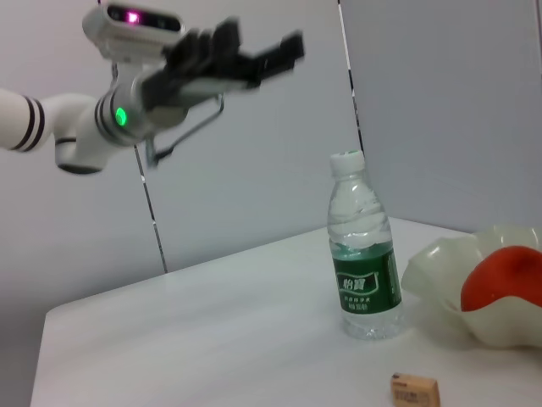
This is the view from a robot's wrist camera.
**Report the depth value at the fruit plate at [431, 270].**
The fruit plate at [431, 270] has a depth from the camera of 53.6 centimetres.

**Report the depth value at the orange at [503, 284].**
The orange at [503, 284] has a depth from the camera of 43.3 centimetres.

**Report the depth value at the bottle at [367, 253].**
The bottle at [367, 253] has a depth from the camera of 47.5 centimetres.

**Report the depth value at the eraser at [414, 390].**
The eraser at [414, 390] has a depth from the camera of 36.9 centimetres.

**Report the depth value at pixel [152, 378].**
Pixel [152, 378] has a depth from the camera of 50.7 centimetres.

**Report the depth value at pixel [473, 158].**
Pixel [473, 158] has a depth from the camera of 71.9 centimetres.

